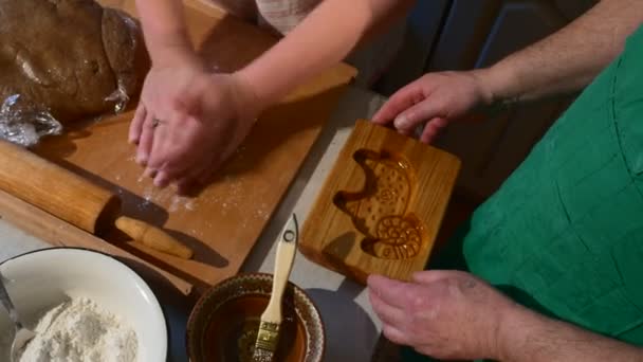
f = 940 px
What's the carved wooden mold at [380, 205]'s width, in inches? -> Approx. 6.0 inches
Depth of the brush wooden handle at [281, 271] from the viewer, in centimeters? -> Approx. 105.2 centimeters
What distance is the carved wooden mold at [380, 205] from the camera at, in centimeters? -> Approx. 117.4 centimeters
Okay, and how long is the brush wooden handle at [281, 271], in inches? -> Approx. 4.8 inches
